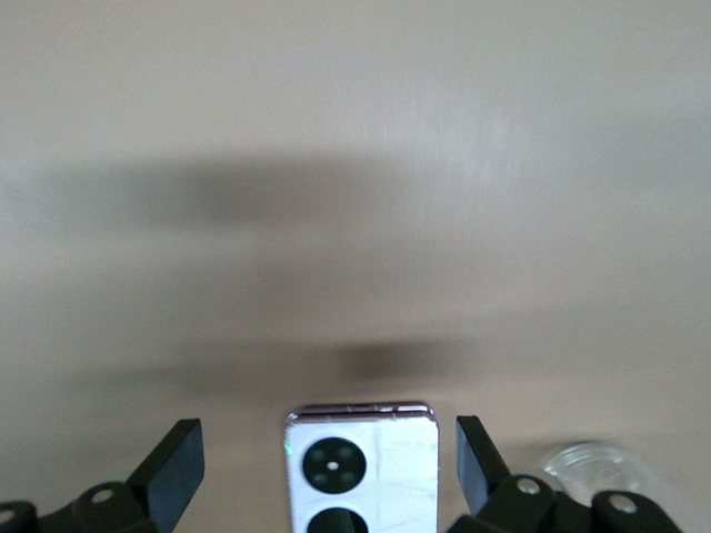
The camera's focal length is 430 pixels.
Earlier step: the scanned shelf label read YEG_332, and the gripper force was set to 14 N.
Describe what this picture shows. A phone with two large round black camera rings lies on a plain beige-grey surface between two black gripper fingers, with a clear round object partly visible on the right.
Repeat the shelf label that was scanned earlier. The scanned shelf label was YEG_332.
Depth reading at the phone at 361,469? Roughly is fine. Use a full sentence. The camera sees the phone at 361,469 at a depth of 0.21 meters.
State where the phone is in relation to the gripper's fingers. The phone is between the two black gripper fingers.
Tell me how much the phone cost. Can't tell from the photo.
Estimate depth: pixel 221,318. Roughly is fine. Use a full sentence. The z-distance from the camera to pixel 221,318 is 0.21 meters.
